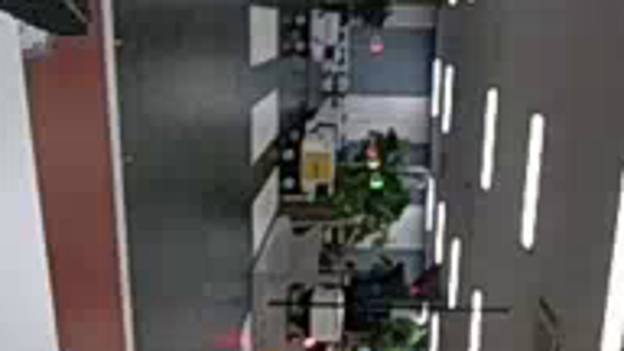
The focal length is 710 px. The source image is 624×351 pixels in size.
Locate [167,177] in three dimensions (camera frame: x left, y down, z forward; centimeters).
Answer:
(78.2, 1.5, 394.9)

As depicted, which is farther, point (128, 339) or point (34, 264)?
point (128, 339)

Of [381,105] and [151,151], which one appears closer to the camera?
[151,151]

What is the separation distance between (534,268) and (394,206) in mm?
2306

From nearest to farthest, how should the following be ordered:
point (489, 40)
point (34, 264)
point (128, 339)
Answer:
point (34, 264)
point (128, 339)
point (489, 40)

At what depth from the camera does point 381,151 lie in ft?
27.325

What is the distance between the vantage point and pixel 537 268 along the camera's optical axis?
607.1 cm

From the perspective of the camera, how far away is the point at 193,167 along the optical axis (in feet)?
14.790

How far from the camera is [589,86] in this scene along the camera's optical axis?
16.185 feet

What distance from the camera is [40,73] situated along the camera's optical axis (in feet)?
8.467

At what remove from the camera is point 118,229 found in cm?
324.3

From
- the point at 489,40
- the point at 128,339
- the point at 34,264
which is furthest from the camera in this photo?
the point at 489,40

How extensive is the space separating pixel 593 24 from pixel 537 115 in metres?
1.433

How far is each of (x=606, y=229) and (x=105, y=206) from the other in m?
3.169

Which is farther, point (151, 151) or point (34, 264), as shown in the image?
point (151, 151)

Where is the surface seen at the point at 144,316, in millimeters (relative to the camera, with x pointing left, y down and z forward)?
(829, 712, 3568)

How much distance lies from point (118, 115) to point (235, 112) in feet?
8.349

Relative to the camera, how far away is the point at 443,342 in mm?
8098

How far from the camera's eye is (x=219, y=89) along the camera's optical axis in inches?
204.30

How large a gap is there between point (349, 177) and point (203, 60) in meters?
3.767

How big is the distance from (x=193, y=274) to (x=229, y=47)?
190.8 cm

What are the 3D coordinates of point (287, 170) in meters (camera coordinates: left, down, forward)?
(0.258, -0.045, 8.117)

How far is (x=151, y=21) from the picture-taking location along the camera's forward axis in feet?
12.197
